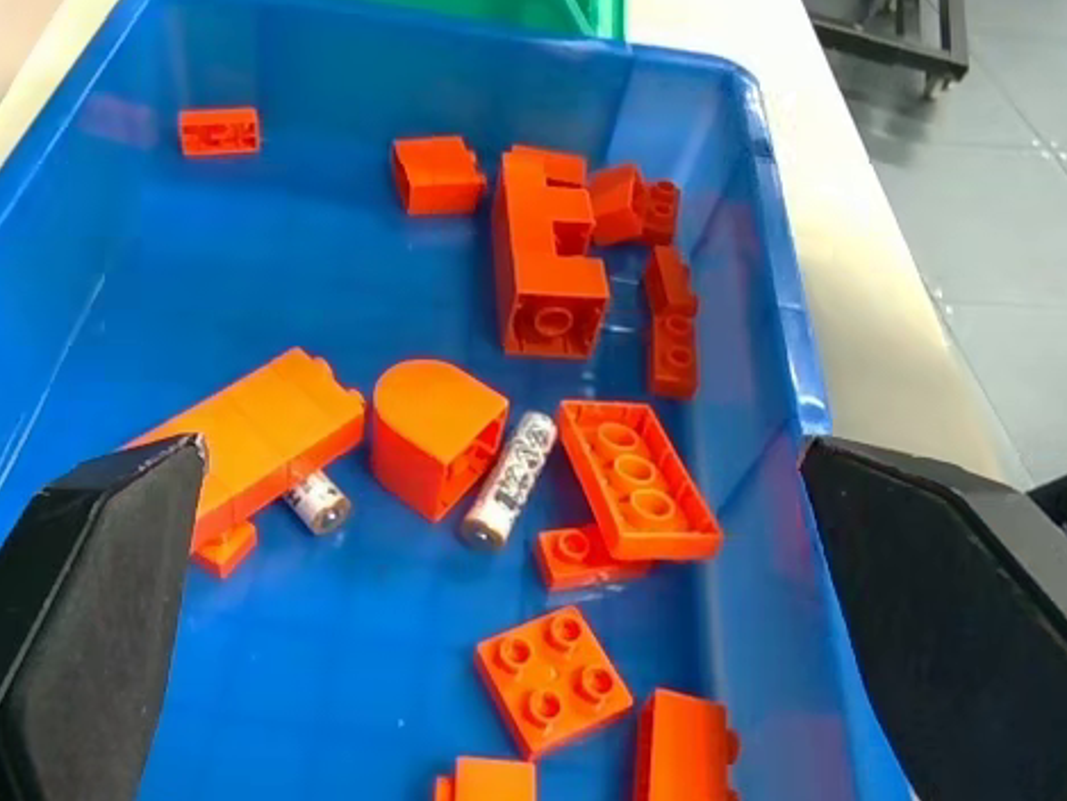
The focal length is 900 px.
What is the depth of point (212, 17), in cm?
32.5
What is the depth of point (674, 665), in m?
0.231
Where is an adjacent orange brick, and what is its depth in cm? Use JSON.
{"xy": [551, 679], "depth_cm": 21.8}
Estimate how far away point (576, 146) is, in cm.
34.9
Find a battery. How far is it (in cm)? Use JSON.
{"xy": [506, 492], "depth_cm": 24.6}
